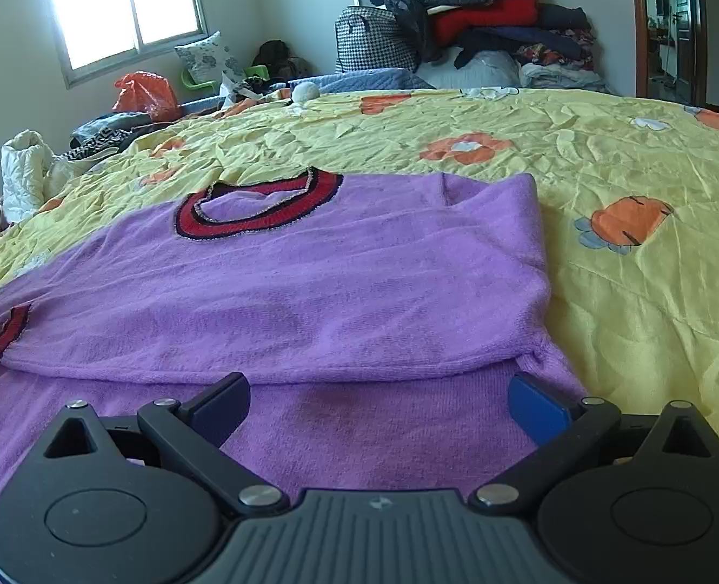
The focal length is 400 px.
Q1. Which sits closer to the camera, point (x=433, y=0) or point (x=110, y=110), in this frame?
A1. Point (x=433, y=0)

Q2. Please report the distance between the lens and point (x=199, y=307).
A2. 23.3 cm

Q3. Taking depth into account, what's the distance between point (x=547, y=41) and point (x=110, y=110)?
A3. 247.2 cm

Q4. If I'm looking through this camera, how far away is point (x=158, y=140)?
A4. 76.4 cm

